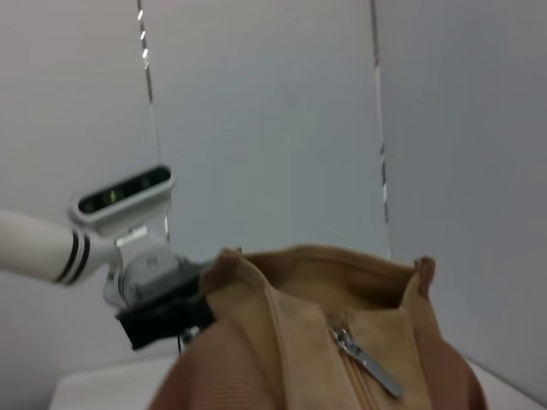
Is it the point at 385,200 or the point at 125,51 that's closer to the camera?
The point at 125,51

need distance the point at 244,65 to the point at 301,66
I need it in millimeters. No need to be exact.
100 millimeters

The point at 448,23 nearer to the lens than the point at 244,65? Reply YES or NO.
YES

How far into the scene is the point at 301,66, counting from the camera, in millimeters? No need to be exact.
898 millimeters

